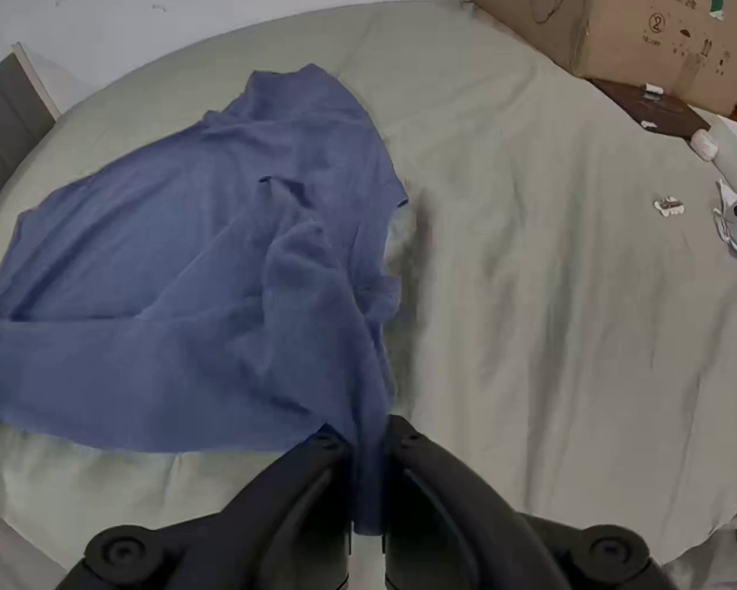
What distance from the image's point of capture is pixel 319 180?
0.27m

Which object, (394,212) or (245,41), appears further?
(245,41)

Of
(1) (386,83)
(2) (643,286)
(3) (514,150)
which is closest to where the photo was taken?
(2) (643,286)

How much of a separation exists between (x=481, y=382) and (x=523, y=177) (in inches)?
7.64

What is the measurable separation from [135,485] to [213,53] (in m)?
0.86

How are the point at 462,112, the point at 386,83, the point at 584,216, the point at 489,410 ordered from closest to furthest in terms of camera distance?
the point at 489,410 → the point at 584,216 → the point at 462,112 → the point at 386,83

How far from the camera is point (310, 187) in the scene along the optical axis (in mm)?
265

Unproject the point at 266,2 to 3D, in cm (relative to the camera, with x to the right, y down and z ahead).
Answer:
(-29.4, -84.4, 67.1)

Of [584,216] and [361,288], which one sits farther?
[584,216]

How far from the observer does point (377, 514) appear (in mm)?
85

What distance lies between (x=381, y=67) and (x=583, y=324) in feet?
1.42

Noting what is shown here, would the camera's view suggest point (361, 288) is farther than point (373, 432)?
Yes

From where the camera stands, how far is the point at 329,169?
27.6cm

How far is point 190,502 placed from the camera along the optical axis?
0.525 feet

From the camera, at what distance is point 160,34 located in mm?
671

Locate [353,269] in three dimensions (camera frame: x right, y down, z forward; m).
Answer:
(-0.010, -0.017, 0.222)

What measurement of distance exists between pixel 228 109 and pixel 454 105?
0.937 ft

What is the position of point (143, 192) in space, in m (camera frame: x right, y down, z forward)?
(-0.256, -0.115, 0.305)

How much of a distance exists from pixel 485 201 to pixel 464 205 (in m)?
0.02

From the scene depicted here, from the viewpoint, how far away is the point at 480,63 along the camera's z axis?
1.323ft

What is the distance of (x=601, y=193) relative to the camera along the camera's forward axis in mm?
252

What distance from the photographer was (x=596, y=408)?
0.17 m

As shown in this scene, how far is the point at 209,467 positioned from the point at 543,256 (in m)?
0.27
